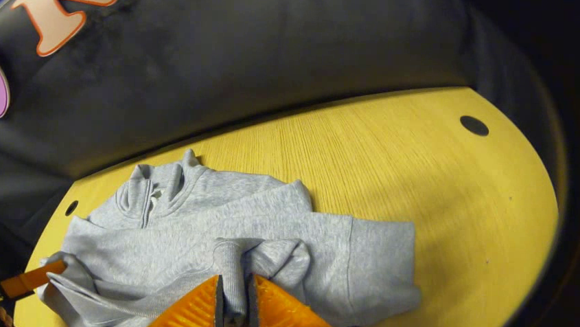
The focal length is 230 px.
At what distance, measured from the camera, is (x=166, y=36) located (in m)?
0.243

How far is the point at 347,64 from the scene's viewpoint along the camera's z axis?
12.47 inches

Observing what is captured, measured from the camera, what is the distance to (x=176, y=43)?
0.255 m

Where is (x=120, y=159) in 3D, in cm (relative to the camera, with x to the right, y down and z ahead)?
(-36.7, -2.0, 37.9)

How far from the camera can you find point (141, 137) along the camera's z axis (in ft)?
1.141

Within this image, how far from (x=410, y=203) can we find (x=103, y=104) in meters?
0.485

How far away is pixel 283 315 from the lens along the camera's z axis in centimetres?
8.1

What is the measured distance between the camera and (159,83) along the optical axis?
11.40 inches

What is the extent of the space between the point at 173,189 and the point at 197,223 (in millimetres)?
83

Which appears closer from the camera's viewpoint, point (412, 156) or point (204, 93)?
point (412, 156)

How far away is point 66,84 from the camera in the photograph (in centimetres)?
21.9

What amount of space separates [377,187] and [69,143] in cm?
57.8

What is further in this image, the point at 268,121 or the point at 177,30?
the point at 268,121

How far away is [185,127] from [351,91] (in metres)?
0.299

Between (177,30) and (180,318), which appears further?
(177,30)

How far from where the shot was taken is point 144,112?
0.315 meters

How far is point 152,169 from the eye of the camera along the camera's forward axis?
319 millimetres

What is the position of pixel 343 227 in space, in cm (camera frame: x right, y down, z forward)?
(4.5, 5.6, 16.8)

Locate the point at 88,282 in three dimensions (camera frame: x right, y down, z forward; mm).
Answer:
(-218, 150, 131)

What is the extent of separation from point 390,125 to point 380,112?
0.131 ft

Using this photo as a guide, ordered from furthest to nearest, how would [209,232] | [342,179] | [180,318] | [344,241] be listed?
[342,179] → [209,232] → [344,241] → [180,318]

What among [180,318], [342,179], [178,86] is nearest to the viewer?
[180,318]

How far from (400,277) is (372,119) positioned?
0.791 ft
